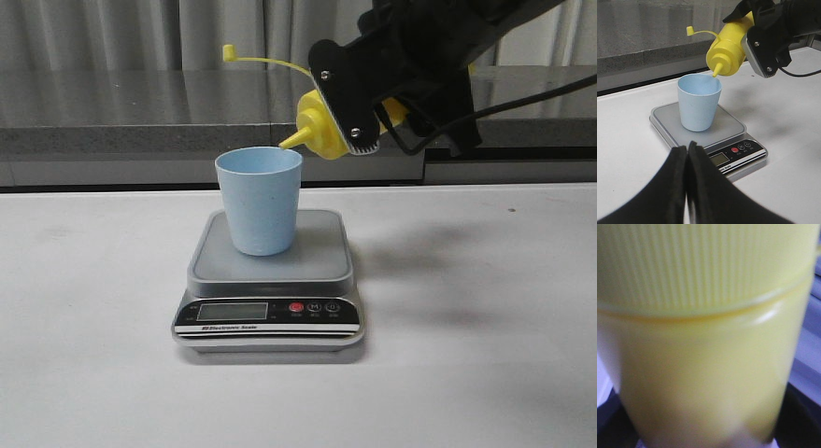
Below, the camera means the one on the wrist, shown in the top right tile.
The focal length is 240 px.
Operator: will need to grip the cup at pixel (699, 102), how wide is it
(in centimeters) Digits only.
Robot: 6.6
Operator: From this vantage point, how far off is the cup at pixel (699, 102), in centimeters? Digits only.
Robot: 37.6
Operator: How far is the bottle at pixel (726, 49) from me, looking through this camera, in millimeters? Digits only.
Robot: 379
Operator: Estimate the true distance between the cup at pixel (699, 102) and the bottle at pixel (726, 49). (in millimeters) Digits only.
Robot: 94
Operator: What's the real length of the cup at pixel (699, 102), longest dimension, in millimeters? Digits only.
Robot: 103
